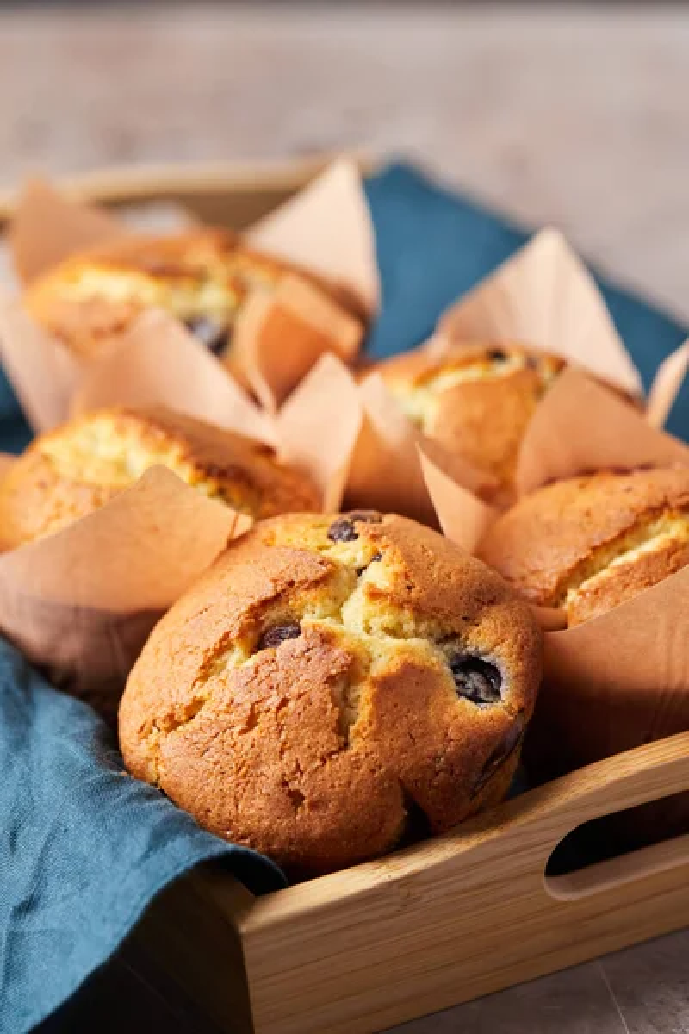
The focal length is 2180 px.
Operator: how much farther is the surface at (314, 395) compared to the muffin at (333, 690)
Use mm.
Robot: About 97 mm.
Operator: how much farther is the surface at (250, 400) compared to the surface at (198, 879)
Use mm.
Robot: About 150 mm.
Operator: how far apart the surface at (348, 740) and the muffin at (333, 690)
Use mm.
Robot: About 10 mm.
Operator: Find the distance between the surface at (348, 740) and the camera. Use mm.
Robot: About 373 mm.
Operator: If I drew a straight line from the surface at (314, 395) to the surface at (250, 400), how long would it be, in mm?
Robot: About 41 mm.
